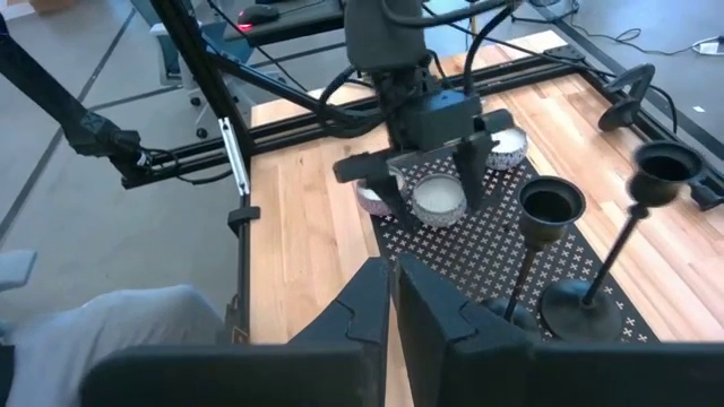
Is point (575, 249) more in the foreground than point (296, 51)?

yes

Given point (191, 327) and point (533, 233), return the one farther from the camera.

point (191, 327)

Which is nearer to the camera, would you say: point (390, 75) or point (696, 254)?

point (390, 75)

